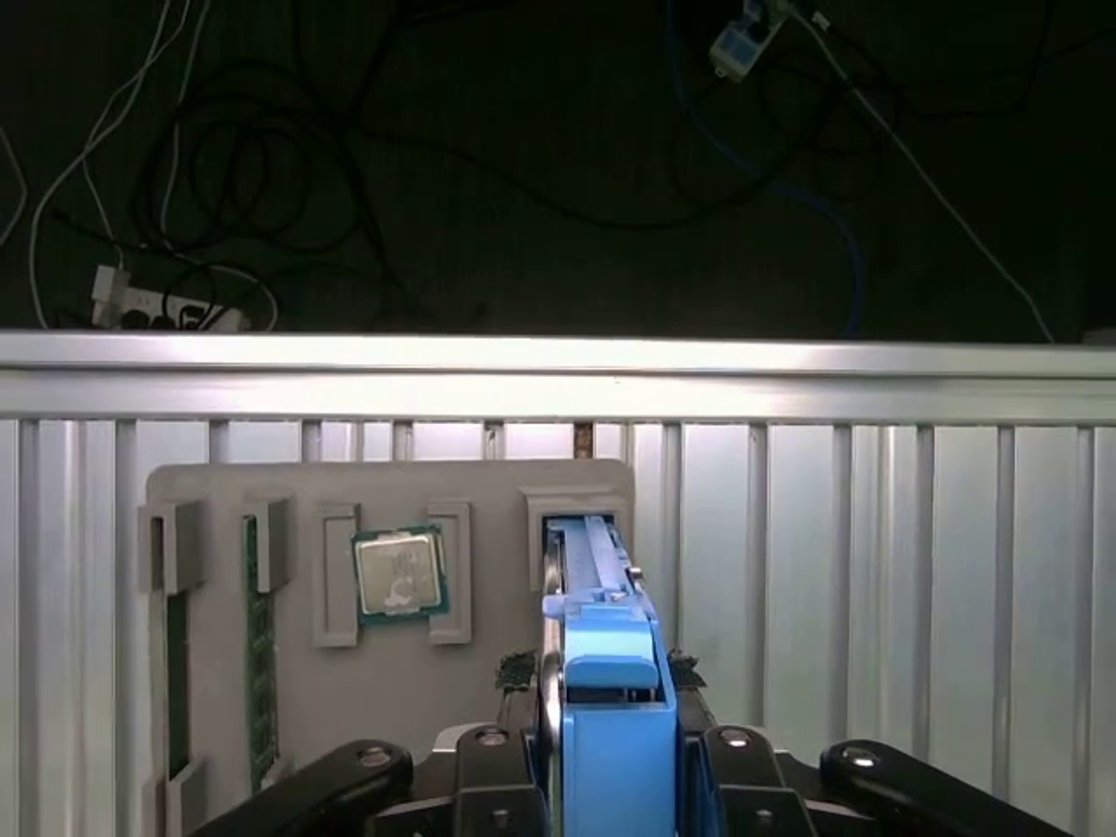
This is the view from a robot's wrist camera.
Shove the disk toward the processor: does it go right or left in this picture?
Left.

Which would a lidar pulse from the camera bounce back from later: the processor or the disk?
The processor.

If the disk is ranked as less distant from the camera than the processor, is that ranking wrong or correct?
Correct.

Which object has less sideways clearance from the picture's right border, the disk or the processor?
The disk.

